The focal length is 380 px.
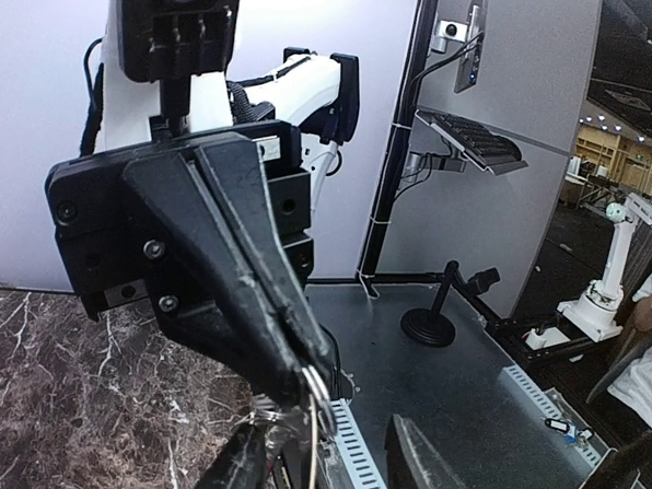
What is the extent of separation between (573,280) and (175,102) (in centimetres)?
390.8

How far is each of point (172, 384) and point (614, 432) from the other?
0.744m

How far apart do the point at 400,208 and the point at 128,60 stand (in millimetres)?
914

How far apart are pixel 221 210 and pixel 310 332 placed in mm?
40

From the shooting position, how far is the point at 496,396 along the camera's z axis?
1.810ft

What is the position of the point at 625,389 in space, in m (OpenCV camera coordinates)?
(0.713, 0.348, 0.649)

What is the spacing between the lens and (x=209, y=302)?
12.0 centimetres

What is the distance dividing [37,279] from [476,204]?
3.820 ft

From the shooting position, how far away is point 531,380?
1.980ft

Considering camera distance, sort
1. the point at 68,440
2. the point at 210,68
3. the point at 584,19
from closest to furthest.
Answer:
the point at 210,68, the point at 68,440, the point at 584,19

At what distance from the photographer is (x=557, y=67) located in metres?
0.985

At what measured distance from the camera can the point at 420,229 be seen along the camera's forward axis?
101.1 cm

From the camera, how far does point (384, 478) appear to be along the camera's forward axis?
39.1 cm

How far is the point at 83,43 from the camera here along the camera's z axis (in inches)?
18.61

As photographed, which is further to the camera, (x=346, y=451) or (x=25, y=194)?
(x=25, y=194)

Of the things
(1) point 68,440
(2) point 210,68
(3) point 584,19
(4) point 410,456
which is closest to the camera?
(4) point 410,456

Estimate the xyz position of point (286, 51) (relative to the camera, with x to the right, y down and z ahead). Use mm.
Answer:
(-48, -236, 419)

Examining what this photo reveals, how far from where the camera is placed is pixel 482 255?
3.866 feet

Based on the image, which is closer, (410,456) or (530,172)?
(410,456)

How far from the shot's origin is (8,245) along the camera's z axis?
565mm

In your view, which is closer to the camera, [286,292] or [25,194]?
[286,292]

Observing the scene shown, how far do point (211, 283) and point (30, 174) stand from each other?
696 mm

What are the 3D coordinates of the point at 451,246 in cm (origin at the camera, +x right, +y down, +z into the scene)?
(38.2, 0.7, 110.3)
